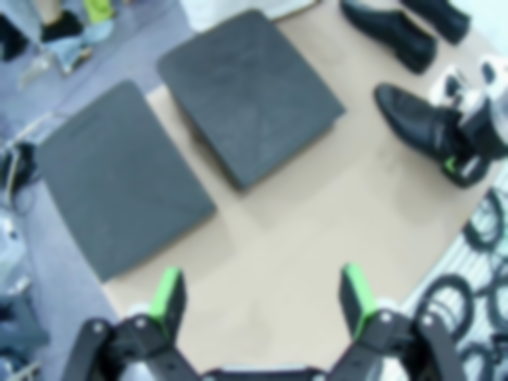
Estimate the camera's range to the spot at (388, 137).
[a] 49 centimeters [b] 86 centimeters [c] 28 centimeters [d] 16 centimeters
a
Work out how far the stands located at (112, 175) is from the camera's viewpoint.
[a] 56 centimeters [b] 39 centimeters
b
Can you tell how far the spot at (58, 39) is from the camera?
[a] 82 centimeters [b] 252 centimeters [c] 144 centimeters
c
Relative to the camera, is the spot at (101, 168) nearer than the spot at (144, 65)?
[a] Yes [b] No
a
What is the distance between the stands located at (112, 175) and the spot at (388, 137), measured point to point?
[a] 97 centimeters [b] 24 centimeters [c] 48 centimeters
c
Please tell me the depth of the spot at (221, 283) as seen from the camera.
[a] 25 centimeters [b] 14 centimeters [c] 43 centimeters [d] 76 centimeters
c
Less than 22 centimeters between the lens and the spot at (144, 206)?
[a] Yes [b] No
b
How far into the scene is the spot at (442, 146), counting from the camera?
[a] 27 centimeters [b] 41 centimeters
b
